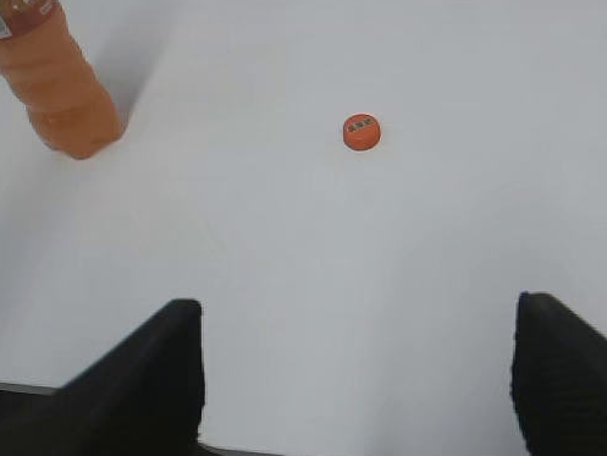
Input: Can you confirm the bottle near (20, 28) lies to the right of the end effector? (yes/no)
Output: no
